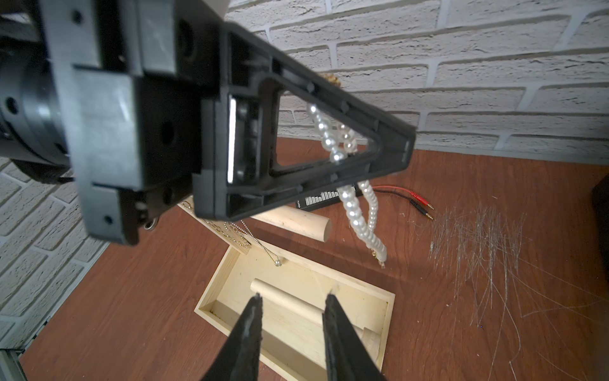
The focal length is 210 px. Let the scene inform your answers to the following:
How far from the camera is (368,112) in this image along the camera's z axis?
8.0 cm

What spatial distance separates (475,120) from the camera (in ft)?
1.30

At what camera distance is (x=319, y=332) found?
33.4 centimetres

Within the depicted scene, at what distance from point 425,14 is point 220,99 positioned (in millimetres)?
380

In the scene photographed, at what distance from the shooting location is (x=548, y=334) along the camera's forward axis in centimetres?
26.7

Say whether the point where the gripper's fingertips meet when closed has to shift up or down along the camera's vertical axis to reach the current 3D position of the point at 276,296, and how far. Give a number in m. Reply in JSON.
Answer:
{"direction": "down", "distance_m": 0.063}

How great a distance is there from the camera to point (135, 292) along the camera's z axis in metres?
0.47

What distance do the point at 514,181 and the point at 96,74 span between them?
54.0cm

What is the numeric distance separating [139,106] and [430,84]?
454 mm

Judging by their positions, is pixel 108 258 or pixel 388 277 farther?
pixel 108 258

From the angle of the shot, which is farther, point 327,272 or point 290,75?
point 327,272

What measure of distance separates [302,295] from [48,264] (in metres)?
0.66

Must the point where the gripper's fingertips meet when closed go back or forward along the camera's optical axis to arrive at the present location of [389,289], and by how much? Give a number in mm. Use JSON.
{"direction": "forward", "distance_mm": 244}

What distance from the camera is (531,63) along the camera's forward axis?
311 millimetres

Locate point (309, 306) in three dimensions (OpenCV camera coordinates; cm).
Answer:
(1.7, 11.5, 22.2)

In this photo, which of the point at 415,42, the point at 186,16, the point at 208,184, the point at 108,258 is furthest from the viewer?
the point at 108,258

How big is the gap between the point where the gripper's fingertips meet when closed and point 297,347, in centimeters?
29.8

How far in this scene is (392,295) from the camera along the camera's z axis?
0.30 m

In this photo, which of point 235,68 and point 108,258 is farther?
point 108,258

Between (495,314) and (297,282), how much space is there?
0.28 metres

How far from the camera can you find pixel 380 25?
340mm

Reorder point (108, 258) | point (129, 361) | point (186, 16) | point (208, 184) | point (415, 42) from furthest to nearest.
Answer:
point (108, 258), point (129, 361), point (415, 42), point (208, 184), point (186, 16)

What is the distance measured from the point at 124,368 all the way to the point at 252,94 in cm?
55.1

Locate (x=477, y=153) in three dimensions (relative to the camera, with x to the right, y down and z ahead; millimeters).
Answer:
(382, -65, 443)

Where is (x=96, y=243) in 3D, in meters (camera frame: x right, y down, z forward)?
(-0.576, 0.154, 0.625)

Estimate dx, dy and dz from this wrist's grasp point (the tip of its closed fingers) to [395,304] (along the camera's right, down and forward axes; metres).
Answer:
(0.155, 0.117, 0.232)

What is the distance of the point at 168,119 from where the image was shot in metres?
0.07
